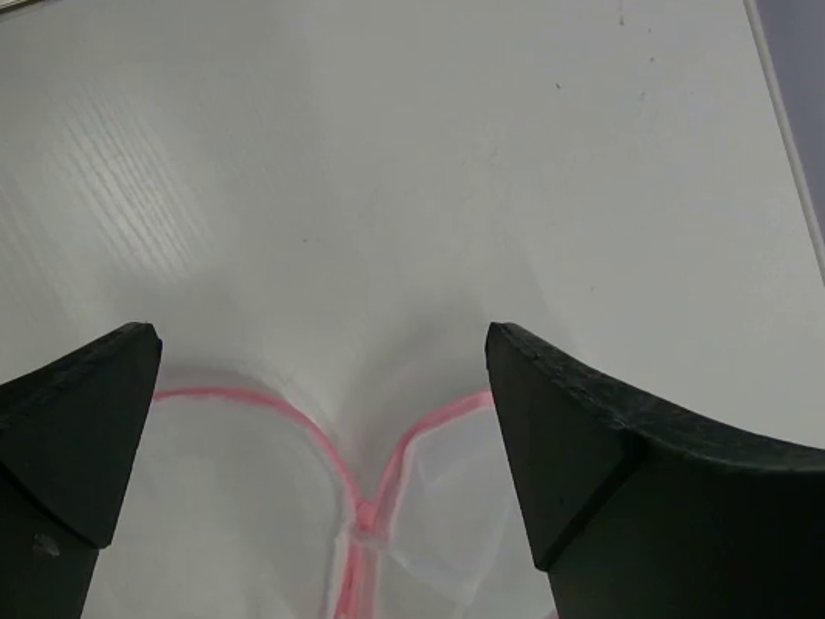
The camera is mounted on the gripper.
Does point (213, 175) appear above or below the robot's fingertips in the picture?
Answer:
above
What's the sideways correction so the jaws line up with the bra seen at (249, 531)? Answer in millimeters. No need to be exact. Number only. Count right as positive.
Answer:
-41
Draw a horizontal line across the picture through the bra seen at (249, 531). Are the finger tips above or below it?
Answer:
above
